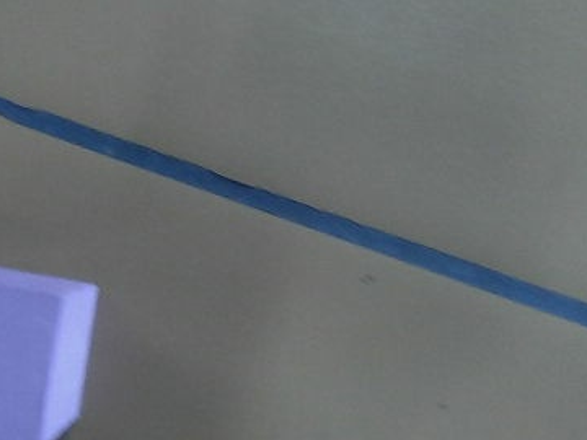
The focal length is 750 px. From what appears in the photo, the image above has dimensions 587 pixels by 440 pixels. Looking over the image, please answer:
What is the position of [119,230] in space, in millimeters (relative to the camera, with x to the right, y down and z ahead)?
(-79, 5, 339)

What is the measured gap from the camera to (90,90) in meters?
0.34

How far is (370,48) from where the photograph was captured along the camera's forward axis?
13.63 inches

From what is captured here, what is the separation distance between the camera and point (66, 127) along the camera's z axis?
1.115 ft

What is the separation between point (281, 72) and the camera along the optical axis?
34.4 cm

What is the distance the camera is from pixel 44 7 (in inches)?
13.45

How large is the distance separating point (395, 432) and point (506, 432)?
0.05 m

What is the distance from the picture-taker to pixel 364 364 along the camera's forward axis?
1.119 ft

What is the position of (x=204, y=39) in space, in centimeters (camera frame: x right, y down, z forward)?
(-4.1, -8.2, 34.4)

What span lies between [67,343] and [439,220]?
0.558ft

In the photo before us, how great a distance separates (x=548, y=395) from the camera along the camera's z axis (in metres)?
0.34

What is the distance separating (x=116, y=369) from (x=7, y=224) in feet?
0.27

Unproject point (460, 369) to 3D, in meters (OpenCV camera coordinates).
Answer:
(0.074, 0.067, 0.342)

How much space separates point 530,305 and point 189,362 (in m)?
0.15

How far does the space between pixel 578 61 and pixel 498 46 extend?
3.6 centimetres

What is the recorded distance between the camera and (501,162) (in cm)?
34.7

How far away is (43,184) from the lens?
0.34 metres

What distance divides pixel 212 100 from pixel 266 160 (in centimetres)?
3.7
